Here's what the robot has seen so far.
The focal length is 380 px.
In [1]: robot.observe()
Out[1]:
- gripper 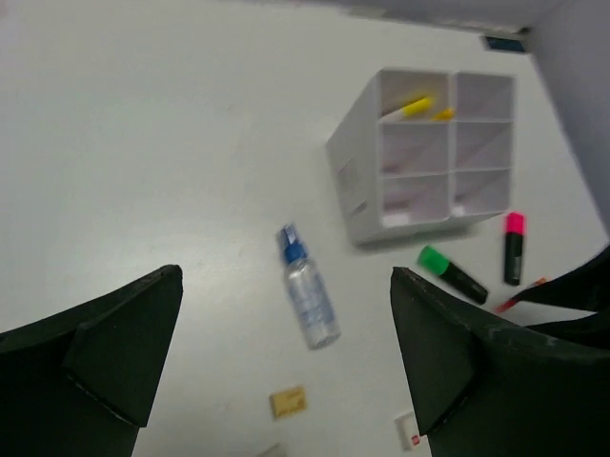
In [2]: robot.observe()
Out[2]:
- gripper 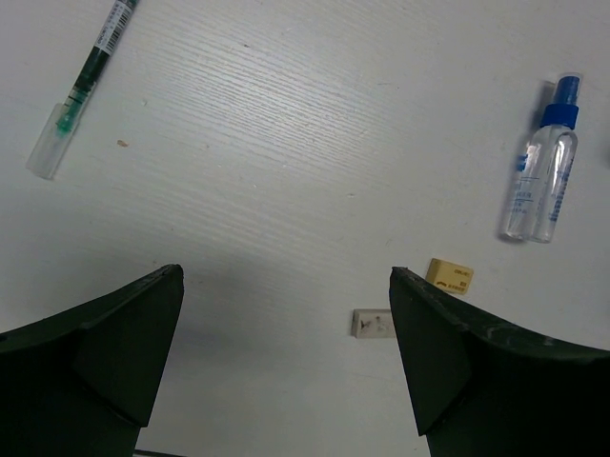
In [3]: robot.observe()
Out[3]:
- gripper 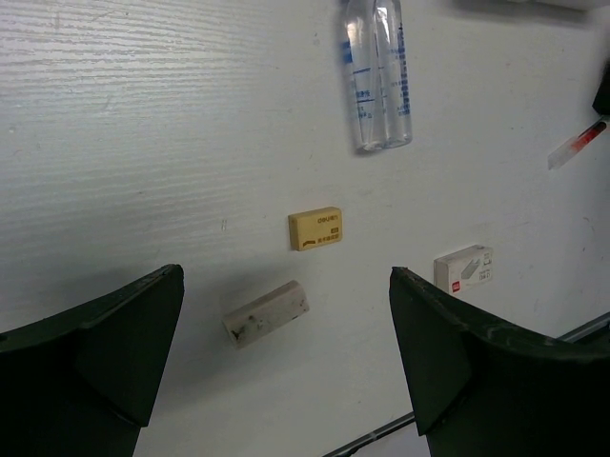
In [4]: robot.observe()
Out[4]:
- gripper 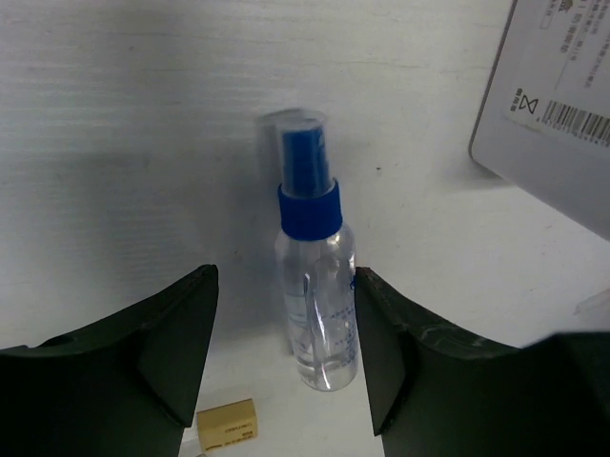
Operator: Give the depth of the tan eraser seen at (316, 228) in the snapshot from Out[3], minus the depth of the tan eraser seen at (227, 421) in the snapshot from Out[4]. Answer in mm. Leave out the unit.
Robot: 31
